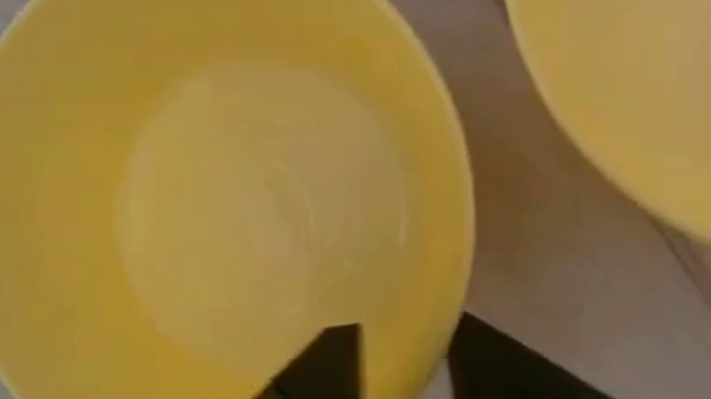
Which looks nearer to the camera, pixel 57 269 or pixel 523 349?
pixel 523 349

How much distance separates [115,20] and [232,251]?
0.059m

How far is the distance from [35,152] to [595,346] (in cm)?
14.0

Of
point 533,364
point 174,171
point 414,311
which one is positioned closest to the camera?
point 533,364

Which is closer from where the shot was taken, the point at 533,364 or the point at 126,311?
the point at 533,364

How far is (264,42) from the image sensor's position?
127 millimetres

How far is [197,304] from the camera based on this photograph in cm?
14.0

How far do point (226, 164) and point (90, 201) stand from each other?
3.6cm

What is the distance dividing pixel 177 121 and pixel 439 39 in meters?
0.070

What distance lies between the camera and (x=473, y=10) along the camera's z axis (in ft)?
0.450

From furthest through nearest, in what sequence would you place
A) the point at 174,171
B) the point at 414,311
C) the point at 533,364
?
1. the point at 174,171
2. the point at 414,311
3. the point at 533,364

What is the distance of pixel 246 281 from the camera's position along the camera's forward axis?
13.8 cm

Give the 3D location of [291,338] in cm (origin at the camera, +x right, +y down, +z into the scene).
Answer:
(-1.6, 3.5, 13.4)

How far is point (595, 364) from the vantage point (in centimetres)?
12.7

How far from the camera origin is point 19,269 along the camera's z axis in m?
0.124

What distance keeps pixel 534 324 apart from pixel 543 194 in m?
0.032

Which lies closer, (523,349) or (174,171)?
(523,349)

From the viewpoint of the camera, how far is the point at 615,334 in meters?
0.126

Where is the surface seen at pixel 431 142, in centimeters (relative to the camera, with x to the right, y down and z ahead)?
(1.5, -1.1, 10.6)

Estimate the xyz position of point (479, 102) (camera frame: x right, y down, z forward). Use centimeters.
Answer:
(3.1, -2.4, 13.6)

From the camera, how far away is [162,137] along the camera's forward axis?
0.460 feet

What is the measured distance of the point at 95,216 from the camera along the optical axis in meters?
0.138
